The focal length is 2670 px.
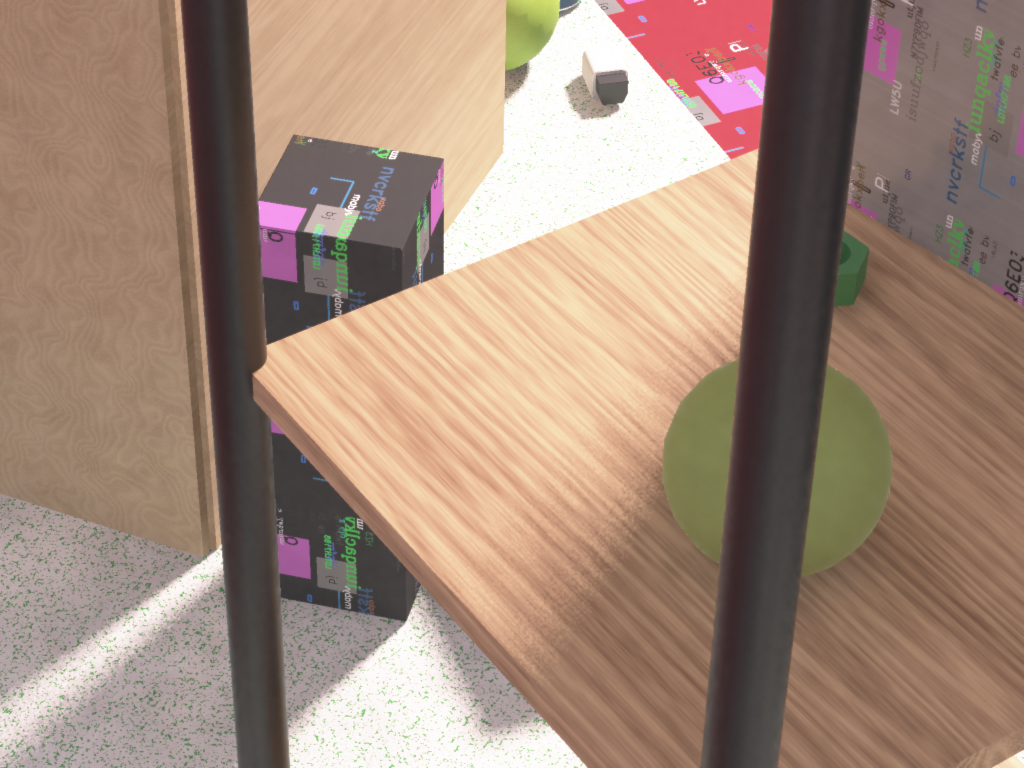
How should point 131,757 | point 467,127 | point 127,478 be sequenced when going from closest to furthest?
1. point 131,757
2. point 127,478
3. point 467,127

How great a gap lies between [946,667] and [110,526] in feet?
1.92

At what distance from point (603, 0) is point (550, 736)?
2.27 meters

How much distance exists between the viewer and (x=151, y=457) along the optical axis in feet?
3.99

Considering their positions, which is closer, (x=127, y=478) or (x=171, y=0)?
(x=171, y=0)

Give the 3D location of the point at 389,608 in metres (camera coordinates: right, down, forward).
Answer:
(-0.055, 0.102, 1.211)

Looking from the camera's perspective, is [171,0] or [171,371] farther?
[171,371]

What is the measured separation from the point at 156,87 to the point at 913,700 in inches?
18.14

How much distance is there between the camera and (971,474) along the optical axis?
0.83m

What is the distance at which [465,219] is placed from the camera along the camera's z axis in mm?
1445

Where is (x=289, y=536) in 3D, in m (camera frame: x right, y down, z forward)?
(-0.100, 0.068, 1.197)

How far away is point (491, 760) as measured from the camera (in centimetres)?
115.3

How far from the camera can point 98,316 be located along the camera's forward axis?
1.17 m

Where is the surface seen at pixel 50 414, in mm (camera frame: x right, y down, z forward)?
(-211, 14, 1225)

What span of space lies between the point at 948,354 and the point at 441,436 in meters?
0.17

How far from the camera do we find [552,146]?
1498 mm

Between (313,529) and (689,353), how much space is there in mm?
362

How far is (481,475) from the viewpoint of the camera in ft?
2.70

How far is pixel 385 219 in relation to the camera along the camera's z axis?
42.91 inches

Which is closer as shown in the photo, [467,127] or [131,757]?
[131,757]

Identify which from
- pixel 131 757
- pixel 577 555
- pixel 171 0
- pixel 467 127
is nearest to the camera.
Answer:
pixel 577 555

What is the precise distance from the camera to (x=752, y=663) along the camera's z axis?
2.072 feet

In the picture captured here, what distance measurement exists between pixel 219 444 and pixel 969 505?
0.802 ft
